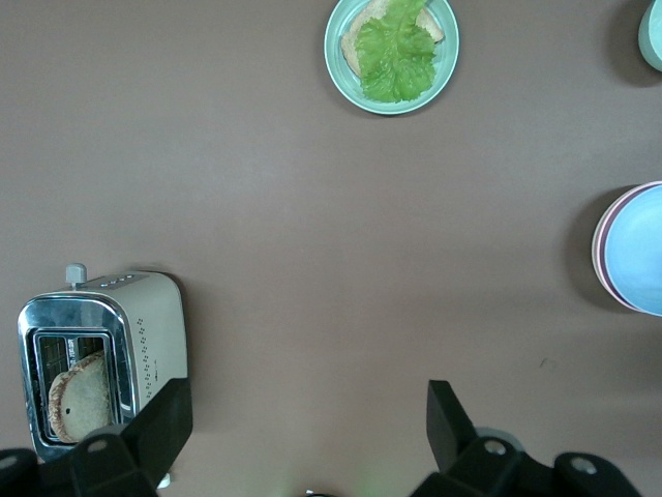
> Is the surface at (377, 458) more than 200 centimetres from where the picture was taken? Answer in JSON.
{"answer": false}
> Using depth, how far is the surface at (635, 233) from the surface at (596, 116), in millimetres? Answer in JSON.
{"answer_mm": 189}
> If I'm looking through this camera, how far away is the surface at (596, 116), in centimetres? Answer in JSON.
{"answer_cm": 61.3}
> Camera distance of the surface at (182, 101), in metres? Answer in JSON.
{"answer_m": 0.643}
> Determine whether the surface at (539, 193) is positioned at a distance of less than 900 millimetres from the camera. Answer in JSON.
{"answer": true}
